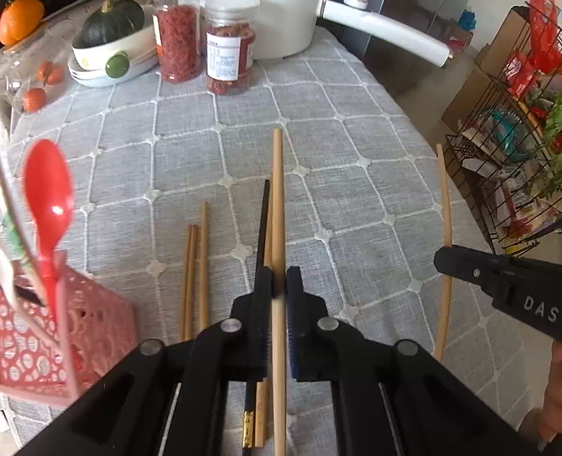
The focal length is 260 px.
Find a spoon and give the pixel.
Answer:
(49, 197)

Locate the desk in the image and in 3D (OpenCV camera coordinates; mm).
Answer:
(353, 164), at (76, -66, 260)

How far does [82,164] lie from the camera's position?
0.704 ft

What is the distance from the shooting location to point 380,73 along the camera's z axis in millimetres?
555

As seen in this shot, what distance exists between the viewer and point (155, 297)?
0.18m

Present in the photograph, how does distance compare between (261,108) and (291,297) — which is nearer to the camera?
(291,297)

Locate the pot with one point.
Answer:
(264,0)

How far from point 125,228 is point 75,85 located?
0.29m

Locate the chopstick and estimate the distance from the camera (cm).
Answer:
(277, 214), 14.4 cm

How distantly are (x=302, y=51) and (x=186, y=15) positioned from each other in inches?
8.00

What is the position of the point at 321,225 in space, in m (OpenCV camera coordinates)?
(0.035, -0.002, 0.227)

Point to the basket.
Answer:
(50, 336)

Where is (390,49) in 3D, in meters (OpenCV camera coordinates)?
(0.272, -0.431, 0.480)

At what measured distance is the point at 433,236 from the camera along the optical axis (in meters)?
0.24

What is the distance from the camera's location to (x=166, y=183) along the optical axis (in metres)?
0.22

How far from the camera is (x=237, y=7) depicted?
0.18 metres

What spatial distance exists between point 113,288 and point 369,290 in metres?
0.21

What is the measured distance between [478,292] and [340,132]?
238mm

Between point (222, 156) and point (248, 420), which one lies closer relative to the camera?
point (248, 420)

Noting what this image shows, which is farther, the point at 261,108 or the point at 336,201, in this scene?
the point at 261,108

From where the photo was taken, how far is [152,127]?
0.25 m

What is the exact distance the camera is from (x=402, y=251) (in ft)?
0.74

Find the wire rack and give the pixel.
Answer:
[512, 147]
